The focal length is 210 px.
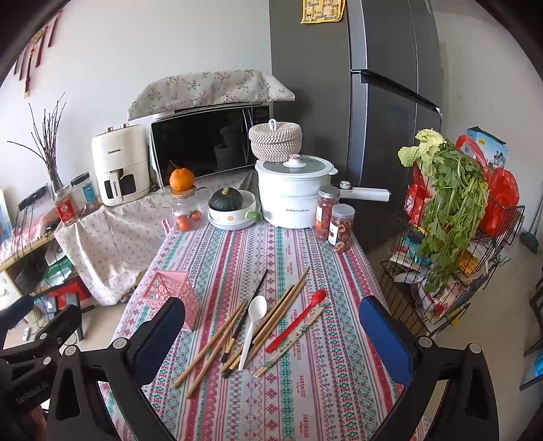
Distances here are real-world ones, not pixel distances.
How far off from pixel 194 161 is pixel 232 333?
1.919 feet

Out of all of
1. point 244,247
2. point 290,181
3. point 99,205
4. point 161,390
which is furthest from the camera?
point 99,205

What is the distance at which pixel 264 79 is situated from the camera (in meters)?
0.60

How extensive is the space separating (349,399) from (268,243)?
1.424 feet

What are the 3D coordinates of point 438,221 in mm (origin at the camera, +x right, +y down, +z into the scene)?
(273, -28, 264)

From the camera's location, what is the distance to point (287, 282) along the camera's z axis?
1.516ft

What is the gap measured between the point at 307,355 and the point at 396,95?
0.88m

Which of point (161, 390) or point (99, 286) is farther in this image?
point (99, 286)

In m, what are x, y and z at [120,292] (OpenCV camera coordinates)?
(-0.615, 0.215, 0.658)

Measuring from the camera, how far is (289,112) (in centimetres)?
85.4

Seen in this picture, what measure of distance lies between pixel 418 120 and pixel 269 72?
2.572 feet

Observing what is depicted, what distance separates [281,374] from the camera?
0.29 m

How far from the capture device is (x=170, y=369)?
284 mm

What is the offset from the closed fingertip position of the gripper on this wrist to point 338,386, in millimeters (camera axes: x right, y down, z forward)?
(102, 195, 126)

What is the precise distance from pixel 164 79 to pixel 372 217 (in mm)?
957

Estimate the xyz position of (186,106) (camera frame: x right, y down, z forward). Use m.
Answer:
(-0.275, -0.424, 0.528)

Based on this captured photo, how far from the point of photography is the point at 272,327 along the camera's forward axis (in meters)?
0.36

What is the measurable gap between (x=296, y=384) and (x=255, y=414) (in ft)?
0.27

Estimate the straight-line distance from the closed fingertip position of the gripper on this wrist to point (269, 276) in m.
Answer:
0.35

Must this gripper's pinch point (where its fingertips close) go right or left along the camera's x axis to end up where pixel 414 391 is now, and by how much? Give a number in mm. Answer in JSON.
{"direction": "right", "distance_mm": 44}

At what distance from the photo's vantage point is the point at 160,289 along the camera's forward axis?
0.36 meters

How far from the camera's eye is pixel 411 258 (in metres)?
0.48

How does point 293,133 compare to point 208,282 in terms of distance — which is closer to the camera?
point 208,282

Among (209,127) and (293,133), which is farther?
(209,127)

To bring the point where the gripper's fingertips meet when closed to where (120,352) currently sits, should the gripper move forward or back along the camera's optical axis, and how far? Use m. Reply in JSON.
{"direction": "back", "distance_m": 0.073}

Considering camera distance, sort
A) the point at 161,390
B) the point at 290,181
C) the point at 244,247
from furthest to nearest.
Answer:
1. the point at 244,247
2. the point at 290,181
3. the point at 161,390

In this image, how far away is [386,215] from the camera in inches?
35.49
